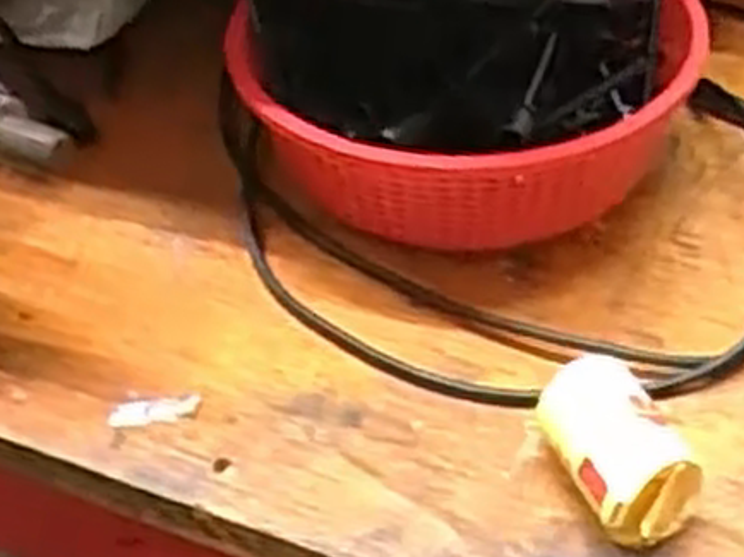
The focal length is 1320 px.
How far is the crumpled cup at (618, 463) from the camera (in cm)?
29.8
